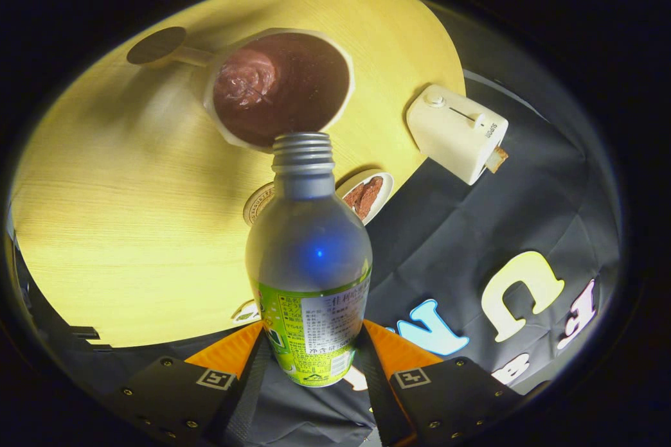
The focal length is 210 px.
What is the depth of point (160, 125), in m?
0.131
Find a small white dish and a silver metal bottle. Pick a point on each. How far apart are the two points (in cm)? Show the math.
Small white dish: at (362, 177), depth ≈ 36.4 cm
Silver metal bottle: at (307, 243), depth ≈ 7.9 cm
Difference across the image ≈ 16.0 cm
Depth difference = 36.4 − 7.9 = 28.5 cm
Straight-line distance = √(difference across the image² + depth difference²) = √(16.0² + 28.5²) = 32.7 cm
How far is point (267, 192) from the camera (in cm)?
29.3
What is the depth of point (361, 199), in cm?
44.7
